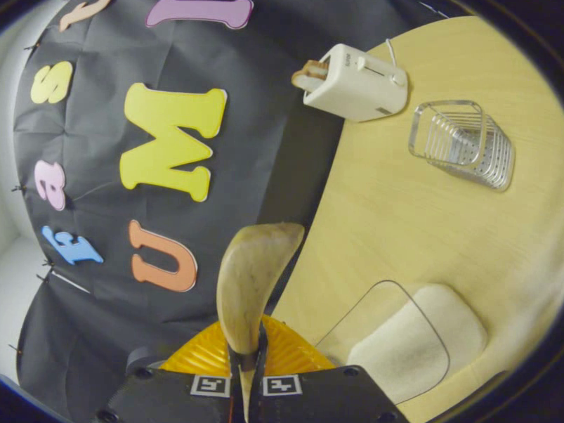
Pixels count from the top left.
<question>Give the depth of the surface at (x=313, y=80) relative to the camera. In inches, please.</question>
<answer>about 16.6 in</answer>
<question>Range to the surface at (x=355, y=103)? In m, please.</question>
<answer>about 0.422 m</answer>
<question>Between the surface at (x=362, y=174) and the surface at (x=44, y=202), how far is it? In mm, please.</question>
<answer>about 1181 mm</answer>
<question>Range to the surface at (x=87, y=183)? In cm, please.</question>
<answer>about 58.5 cm</answer>
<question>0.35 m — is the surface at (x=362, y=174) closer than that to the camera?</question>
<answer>nope</answer>
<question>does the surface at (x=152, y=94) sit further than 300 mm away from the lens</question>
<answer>yep</answer>
